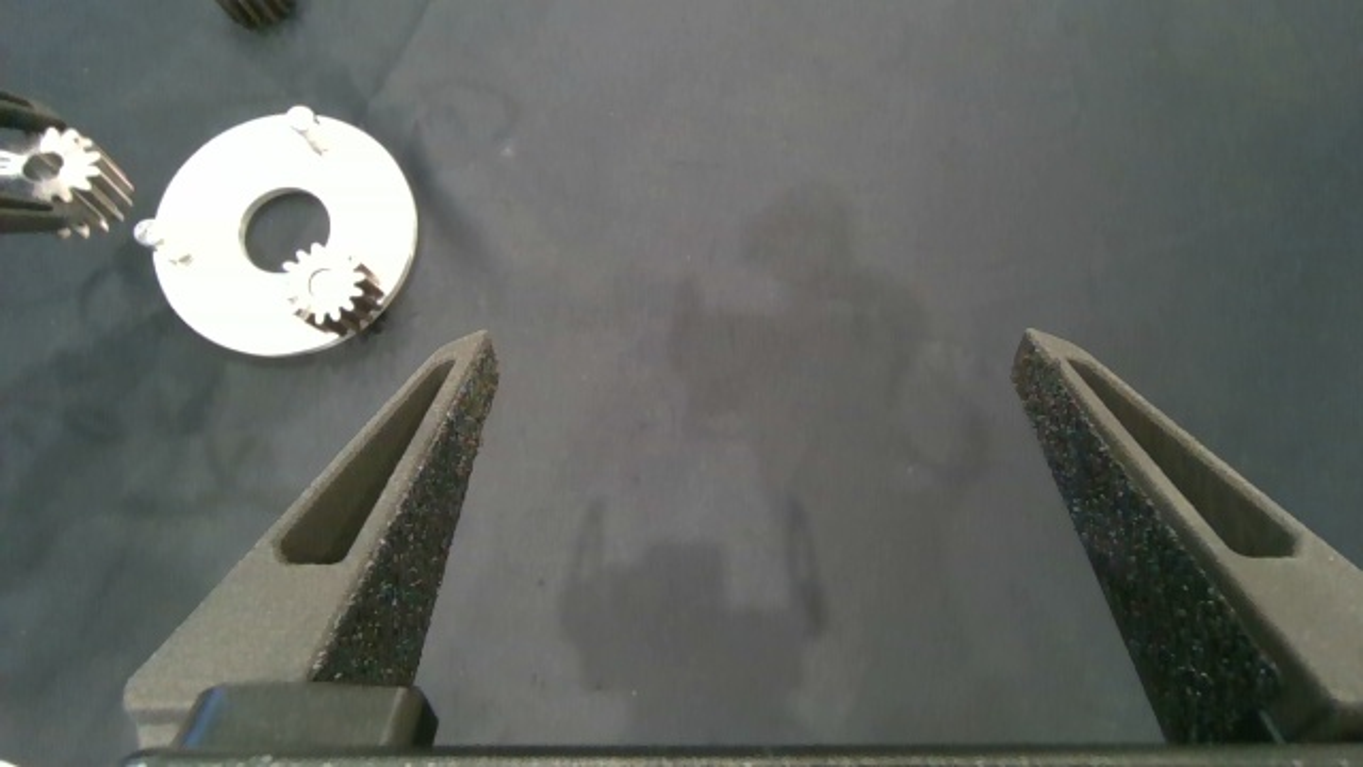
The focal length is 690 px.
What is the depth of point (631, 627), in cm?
34.6
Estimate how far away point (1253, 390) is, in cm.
37.7
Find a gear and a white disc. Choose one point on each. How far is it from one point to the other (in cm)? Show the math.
Gear: at (333, 286), depth: about 35.1 cm
White disc: at (263, 160), depth: about 37.6 cm
Difference across the image: about 9.0 cm
Depth difference = 37.6 - 35.1 = 2.5 cm
Distance = sqrt(difference across the image^2 + depth difference^2) = sqrt(9.0^2 + 2.5^2) = 9.3 cm
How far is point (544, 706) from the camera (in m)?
0.338
